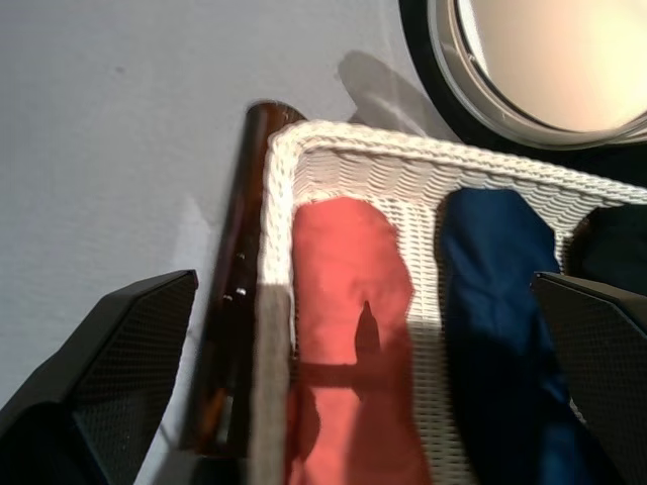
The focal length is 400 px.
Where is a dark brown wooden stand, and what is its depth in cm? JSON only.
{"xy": [234, 303], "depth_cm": 28.8}
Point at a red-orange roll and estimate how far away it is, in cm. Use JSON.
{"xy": [349, 303], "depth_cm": 25.8}
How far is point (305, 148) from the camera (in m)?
0.27
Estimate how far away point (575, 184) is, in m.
0.33
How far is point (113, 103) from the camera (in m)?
0.70
